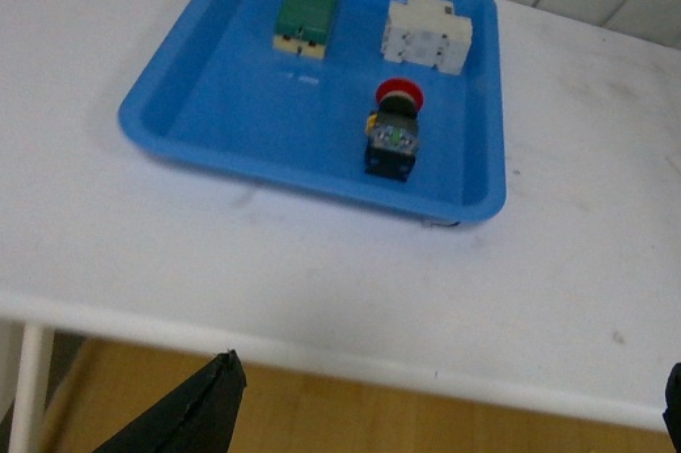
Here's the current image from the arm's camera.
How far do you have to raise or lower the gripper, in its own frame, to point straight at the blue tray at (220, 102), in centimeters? Down 3.2 cm
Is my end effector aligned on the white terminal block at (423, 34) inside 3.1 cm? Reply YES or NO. YES
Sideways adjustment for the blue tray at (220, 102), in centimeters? Left 14.3 cm
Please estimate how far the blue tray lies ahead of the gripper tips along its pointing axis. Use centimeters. 31.8 cm
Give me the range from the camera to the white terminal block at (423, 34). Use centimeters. 45.5 cm
